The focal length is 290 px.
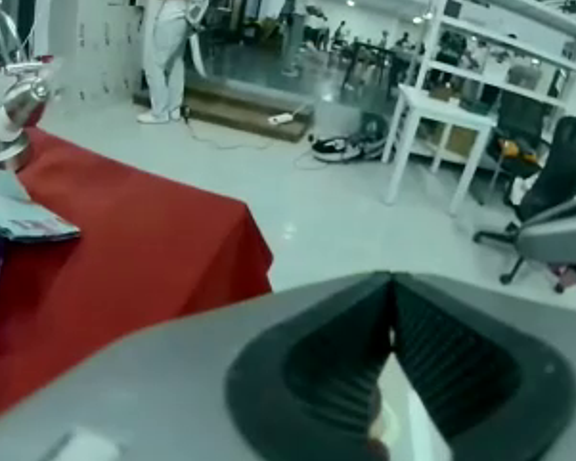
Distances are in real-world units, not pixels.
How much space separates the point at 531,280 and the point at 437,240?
2.103 feet

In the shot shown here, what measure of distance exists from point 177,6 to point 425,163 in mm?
2675

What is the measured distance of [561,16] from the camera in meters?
1.27

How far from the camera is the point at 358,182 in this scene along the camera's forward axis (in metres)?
2.17

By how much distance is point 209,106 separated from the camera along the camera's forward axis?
2.74 m

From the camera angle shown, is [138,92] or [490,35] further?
[138,92]

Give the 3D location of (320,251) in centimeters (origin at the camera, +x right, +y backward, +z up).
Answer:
(16.4, -155.5, -11.1)

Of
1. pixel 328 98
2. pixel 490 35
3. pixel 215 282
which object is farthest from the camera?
pixel 328 98

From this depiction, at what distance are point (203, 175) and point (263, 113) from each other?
112.9 cm

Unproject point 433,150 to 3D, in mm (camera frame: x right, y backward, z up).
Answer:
(1370, -2441, 722)

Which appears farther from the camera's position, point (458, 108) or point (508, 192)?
point (458, 108)

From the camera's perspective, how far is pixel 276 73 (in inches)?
143.68

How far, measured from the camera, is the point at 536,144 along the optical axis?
1.73 metres

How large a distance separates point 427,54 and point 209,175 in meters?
1.96

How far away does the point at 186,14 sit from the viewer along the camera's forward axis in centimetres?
193.2

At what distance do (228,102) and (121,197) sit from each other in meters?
2.76

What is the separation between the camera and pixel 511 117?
1834mm

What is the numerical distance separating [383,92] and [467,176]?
2.69m

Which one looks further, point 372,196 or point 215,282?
point 372,196

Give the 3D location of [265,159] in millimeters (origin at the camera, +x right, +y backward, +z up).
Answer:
(-191, -2265, 536)

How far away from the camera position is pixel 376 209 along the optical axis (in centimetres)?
190.0

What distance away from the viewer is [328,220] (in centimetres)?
175.6

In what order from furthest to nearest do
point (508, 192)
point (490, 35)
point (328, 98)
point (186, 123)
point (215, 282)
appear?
point (328, 98) > point (186, 123) > point (490, 35) > point (508, 192) > point (215, 282)
